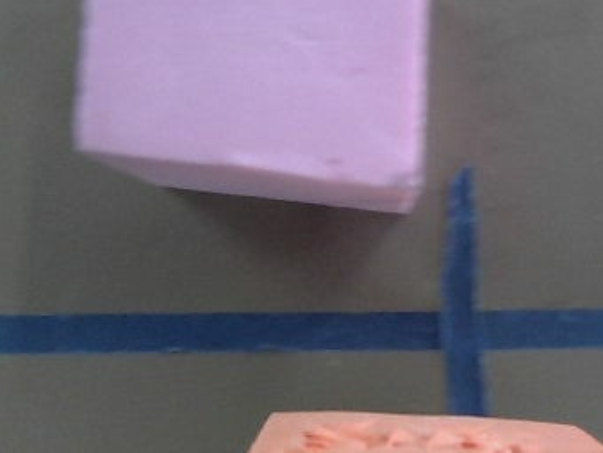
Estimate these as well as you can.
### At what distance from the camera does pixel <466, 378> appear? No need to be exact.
Depth: 20 cm.

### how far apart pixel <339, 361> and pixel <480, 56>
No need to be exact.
The distance is about 8 cm.

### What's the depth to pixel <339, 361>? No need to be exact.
It's about 20 cm away.

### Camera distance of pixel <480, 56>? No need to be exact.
Roughly 21 cm from the viewpoint.

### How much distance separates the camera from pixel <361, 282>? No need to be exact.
20 cm from the camera.

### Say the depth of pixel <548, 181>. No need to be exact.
That's 20 cm.

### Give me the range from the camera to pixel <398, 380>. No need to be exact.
About 20 cm from the camera.

